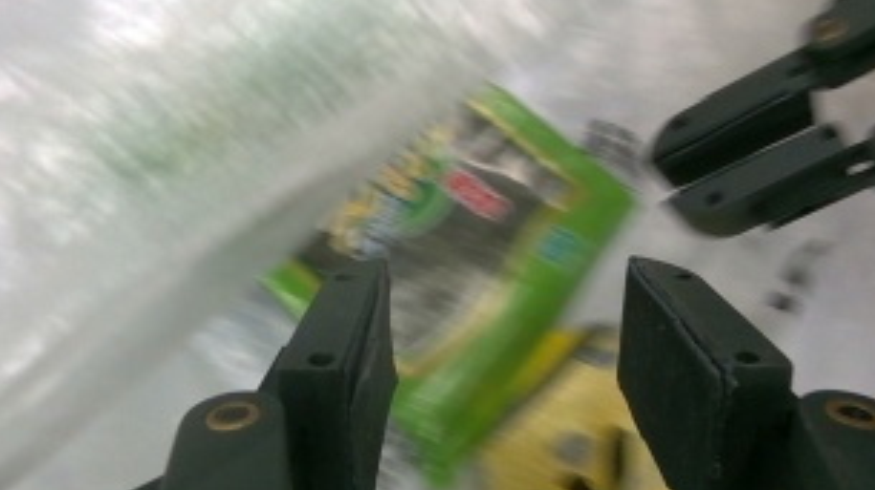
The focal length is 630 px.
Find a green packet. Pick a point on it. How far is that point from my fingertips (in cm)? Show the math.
Where the fingertips would meet: at (500, 311), depth ≈ 11.4 cm
Green packet: at (492, 210), depth ≈ 19.0 cm
Forward = object depth - fingertip depth = 19.0 - 11.4 = 7.6 cm
Right of the fingertips ≈ 0.4 cm
Down from the fingertips ≈ -2.6 cm
Total distance = √(forward² + right² + down²) = √(7.6² + 0.4² + (-2.6)²) = 8.0 cm
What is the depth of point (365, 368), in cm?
8.0
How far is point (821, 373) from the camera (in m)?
0.209
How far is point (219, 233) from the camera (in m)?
0.191
